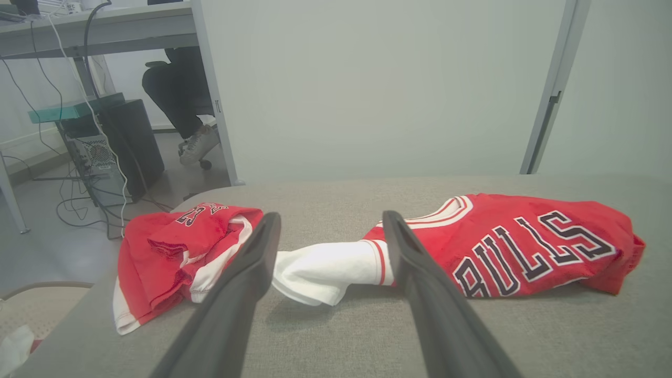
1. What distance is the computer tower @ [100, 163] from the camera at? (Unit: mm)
1214 mm
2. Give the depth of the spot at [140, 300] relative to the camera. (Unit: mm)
276 mm
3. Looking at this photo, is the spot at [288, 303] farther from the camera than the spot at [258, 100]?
no
